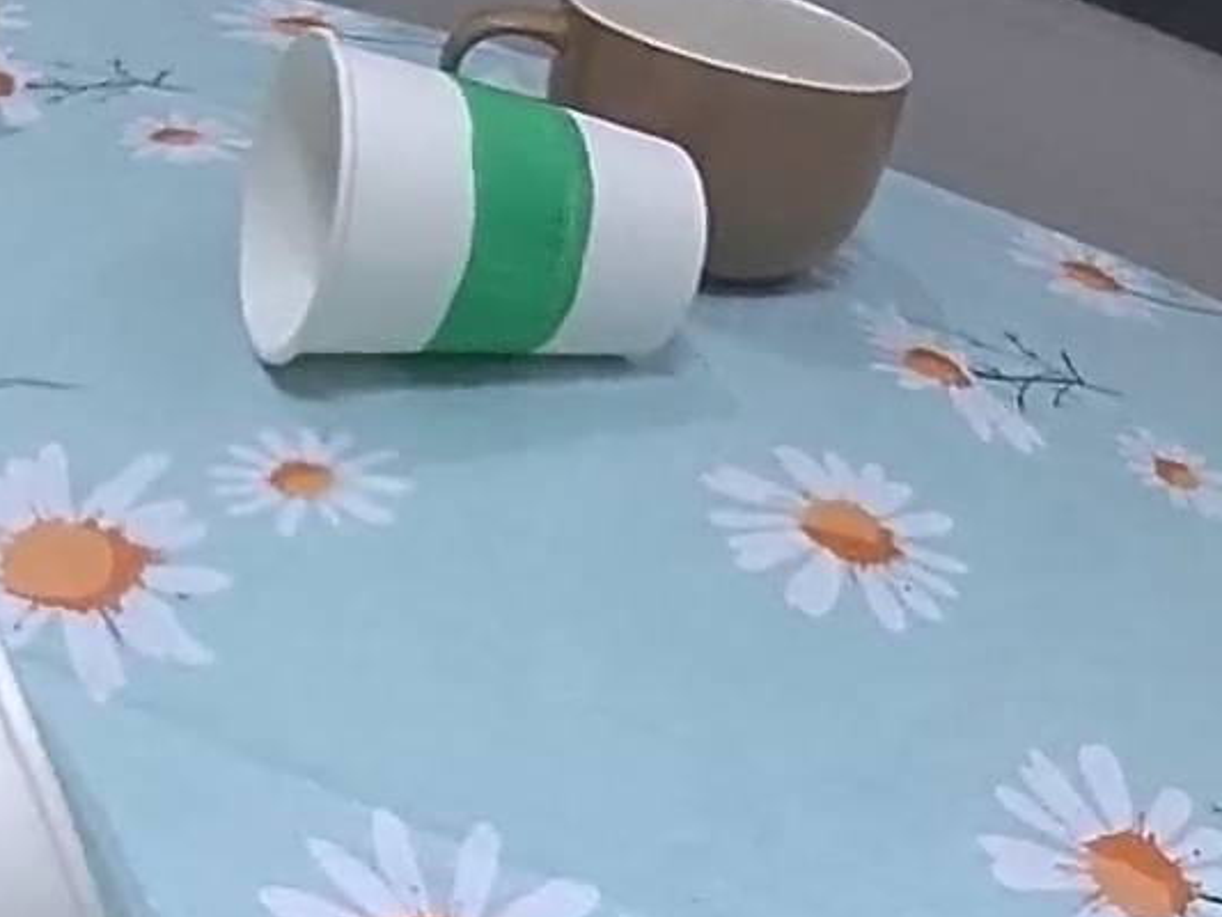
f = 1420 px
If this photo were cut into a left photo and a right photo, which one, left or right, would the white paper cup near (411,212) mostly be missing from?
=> Right.
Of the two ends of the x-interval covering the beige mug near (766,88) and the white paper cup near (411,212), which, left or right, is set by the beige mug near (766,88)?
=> Right.
